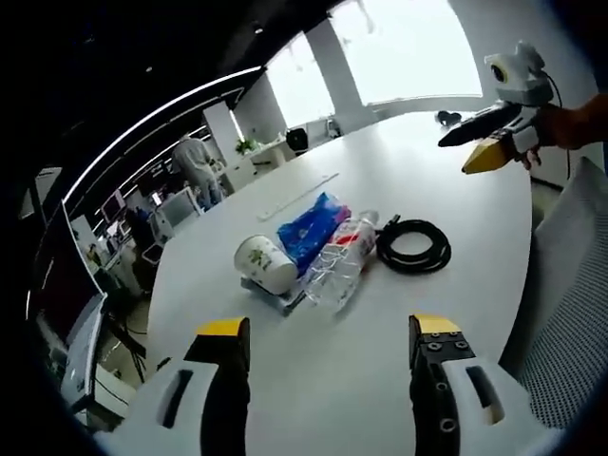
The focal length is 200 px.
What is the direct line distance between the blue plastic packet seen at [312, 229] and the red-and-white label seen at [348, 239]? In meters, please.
0.109
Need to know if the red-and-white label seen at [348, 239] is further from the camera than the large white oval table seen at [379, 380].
Yes
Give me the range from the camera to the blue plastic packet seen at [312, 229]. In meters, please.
0.353
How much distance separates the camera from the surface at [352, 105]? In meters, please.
2.610
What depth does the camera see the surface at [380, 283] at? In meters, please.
0.250
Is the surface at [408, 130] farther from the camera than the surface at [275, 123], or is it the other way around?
surface at [275, 123]
